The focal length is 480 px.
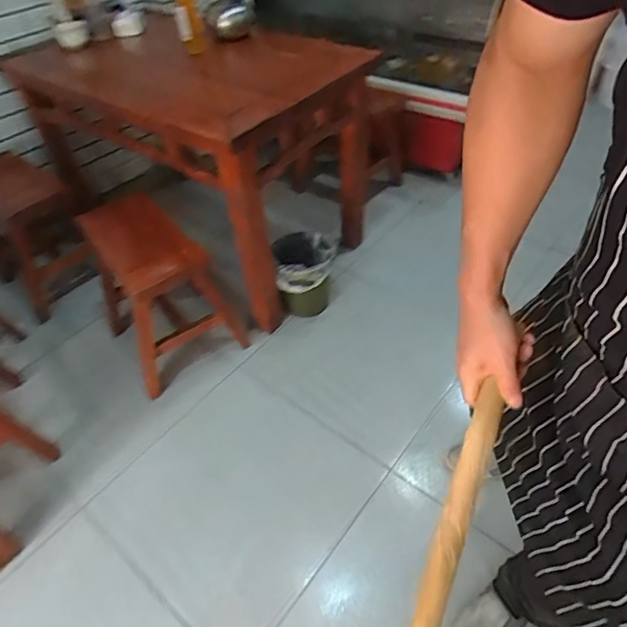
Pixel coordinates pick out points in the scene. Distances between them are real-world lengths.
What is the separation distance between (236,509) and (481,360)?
1.07 m

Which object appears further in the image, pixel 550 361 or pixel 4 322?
pixel 4 322

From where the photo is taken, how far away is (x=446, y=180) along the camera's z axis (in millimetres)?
2347

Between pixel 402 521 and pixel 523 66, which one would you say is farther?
pixel 402 521

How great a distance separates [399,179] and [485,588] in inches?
70.56

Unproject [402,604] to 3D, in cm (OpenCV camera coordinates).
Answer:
(21.7, 70.7, 115.4)

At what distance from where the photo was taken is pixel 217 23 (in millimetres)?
1627

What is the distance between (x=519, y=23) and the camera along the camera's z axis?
1.225 feet

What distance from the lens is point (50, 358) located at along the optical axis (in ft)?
5.70

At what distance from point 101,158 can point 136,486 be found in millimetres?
1618

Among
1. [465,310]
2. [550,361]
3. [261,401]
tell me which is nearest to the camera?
[465,310]

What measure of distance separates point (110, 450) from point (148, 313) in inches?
17.56

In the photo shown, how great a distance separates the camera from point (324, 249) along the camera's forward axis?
5.404 ft

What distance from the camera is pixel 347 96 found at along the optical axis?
148.7 centimetres

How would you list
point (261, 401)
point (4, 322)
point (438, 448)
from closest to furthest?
point (438, 448) → point (261, 401) → point (4, 322)

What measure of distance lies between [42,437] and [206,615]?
723 millimetres

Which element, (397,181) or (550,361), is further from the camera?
(397,181)

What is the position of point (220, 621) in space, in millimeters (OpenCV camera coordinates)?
(-219, 725, 1118)

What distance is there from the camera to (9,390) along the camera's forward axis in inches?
63.82

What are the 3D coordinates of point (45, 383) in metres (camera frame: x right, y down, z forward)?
(-0.949, 0.250, 1.685)

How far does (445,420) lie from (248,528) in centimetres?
66.3

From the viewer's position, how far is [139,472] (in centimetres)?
138.4

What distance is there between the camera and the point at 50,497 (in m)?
1.32
